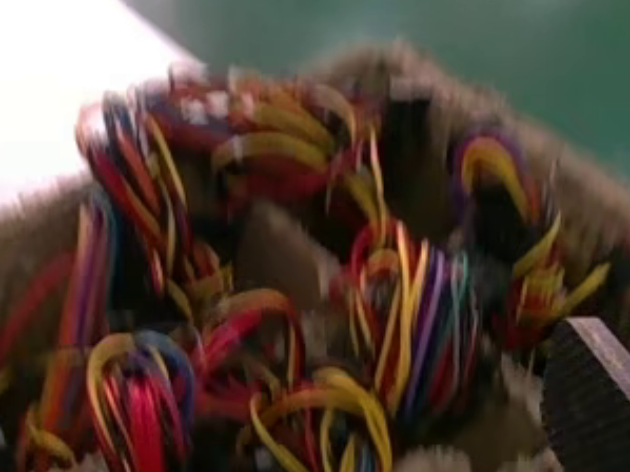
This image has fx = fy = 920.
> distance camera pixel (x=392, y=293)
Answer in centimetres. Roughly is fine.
The camera sees pixel (x=392, y=293) at a depth of 32cm.
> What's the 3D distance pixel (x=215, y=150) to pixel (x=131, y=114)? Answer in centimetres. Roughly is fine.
Pixel (x=215, y=150) and pixel (x=131, y=114) sit about 3cm from each other.
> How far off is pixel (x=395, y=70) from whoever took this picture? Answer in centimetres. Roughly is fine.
From the viewpoint of this photo, pixel (x=395, y=70) is 39cm away.
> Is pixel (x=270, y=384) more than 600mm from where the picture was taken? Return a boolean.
False
